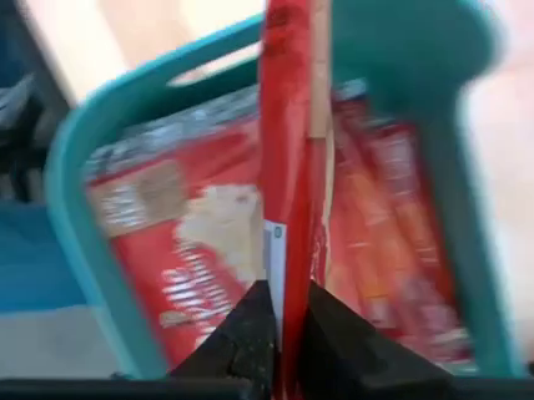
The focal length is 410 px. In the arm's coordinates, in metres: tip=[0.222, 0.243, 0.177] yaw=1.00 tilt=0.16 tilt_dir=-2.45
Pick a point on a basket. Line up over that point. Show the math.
Basket: pixel (80, 162)
Where the gripper would land: (293, 174)
Gap right in the image: about -0.097 m
Gap up in the image: about 0.021 m
Image right, in the arm's axes = (cos(yaw), sin(yaw)) = (cos(1.00), sin(1.00)) = (0.540, 0.841)
Image up, in the arm's axes = (-sin(yaw), cos(yaw)) = (-0.841, 0.540)
Move = gap right * image right + gap up * image up = -0.097 * (0.540, 0.841) + 0.021 * (-0.841, 0.540) = (-0.070, -0.070) m
Goal = tip + move = (0.222, 0.243) + (-0.070, -0.070) = (0.152, 0.173) m
Length of the move = sqrt((-0.070)^2 + (-0.070)^2) = 0.099 m
Lined up before moving (within 0.02 m)? 0.099 >= 0.02, so no
